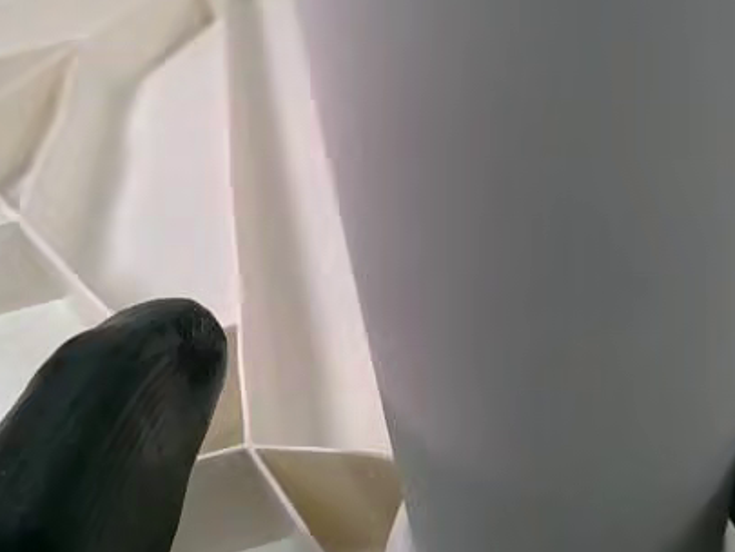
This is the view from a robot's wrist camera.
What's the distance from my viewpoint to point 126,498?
6.6 cm
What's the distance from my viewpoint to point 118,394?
7.2 cm
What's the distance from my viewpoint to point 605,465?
5.9 cm
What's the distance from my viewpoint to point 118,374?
7.4 cm
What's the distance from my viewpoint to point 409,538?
7.9 cm
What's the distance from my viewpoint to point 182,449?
7.7 cm
